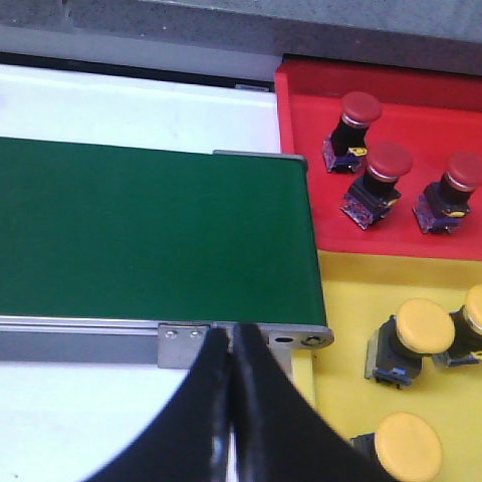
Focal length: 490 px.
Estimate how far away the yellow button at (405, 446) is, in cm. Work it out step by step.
Real size ≈ 3.7 cm
Edges: (375, 446), (441, 446)
Size in the image = 441 - 375 = 66 px
Distance = focal length * real size / size in the image = 490 * 3.7 / 66 = 27.5 cm
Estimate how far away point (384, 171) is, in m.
0.400
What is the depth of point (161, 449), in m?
0.067
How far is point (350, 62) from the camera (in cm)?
53.4
